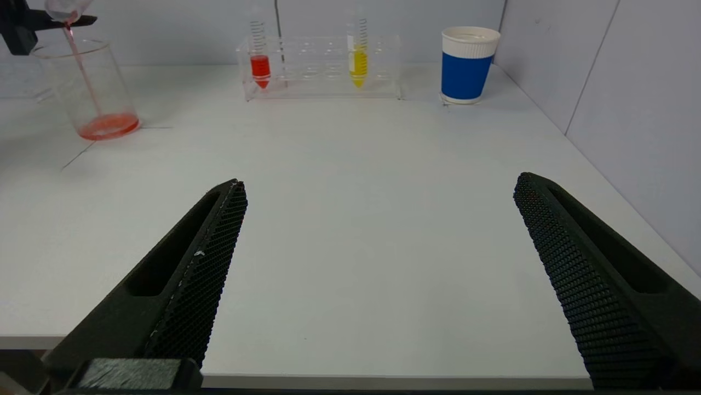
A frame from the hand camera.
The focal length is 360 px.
Question: In this image, which is closer: point (82, 265) or the table at (355, 164)?
Answer: point (82, 265)

Question: Give me the range from the camera to point (453, 263). Measure in mm. Roughly is fine. Number only.
Answer: 283

Question: Depth of point (462, 173) minus depth of point (573, 286), in mm? Roughly is fine. Number only.
Answer: 292

Question: Which object lies further away from the lens, point (460, 55) or point (625, 350)?
Answer: point (460, 55)

Question: Estimate depth: point (400, 114). Measure in mm. Roughly is fine. Number only.
Answer: 496

